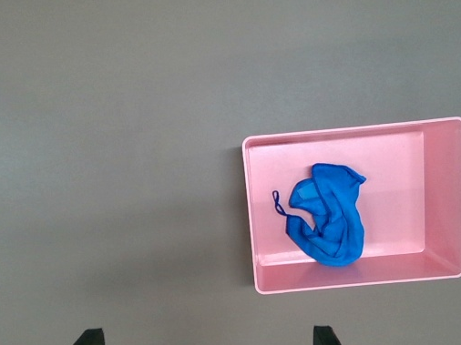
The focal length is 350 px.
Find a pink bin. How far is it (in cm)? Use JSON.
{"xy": [411, 162], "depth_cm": 60.5}
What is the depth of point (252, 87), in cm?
59.6
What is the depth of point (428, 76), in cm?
58.5
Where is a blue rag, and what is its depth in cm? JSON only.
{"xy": [328, 195], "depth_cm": 58.9}
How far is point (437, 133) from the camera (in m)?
0.559
